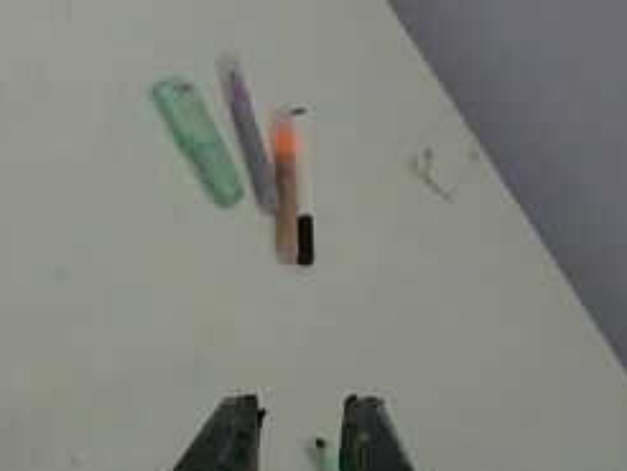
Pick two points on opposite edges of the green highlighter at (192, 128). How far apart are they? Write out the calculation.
Real span ≈ 8.6 cm
Endpoints: (168, 79), (230, 205)
Span in the image = √((230 - 168)² + (205 - 79)²) = 140 px
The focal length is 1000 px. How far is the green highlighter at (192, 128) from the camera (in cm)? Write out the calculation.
Distance = focal length × real span / span in the image = 1000 × 8.6 / 140 = 61.4 cm
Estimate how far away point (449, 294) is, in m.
0.667
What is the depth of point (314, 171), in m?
0.643
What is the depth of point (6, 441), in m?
0.408
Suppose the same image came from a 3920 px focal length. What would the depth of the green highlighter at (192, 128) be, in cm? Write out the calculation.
Distance = focal length × real span / span in the image = 3920 × 8.6 / 140 = 240.8 cm
